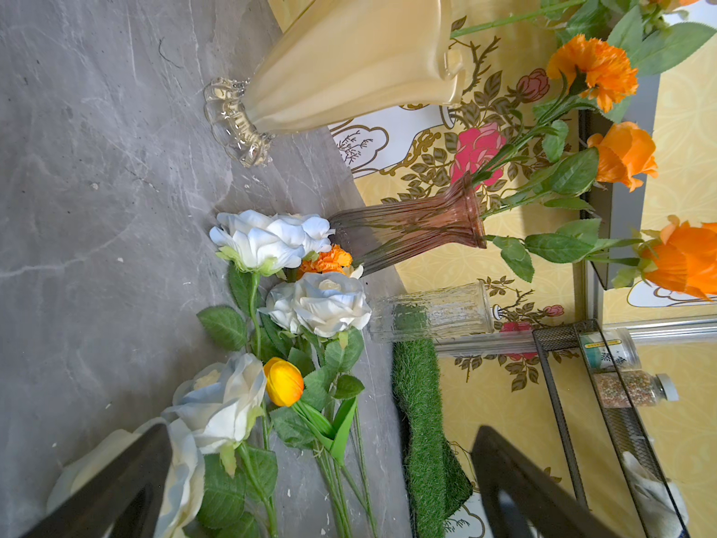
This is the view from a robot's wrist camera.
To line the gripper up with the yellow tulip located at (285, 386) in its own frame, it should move 2.8 cm to the left and 12.4 cm down.
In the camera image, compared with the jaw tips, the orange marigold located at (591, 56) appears higher.
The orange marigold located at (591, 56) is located 37.9 cm from the end effector's fingertips.
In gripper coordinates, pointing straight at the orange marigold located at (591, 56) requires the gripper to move up.
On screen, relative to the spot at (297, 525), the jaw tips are higher.
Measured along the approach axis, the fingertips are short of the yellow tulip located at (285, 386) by 13.9 cm.
